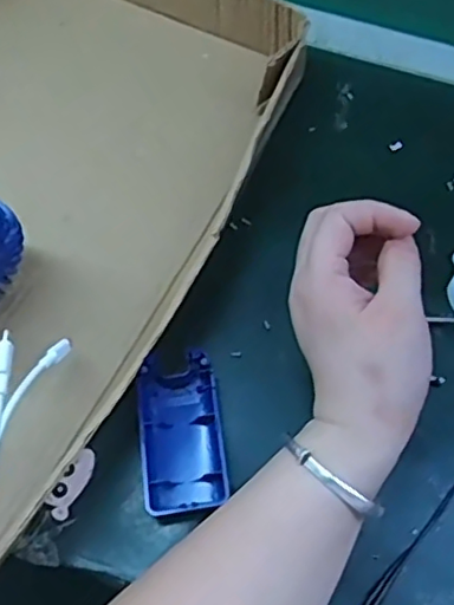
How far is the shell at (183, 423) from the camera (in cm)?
41.3
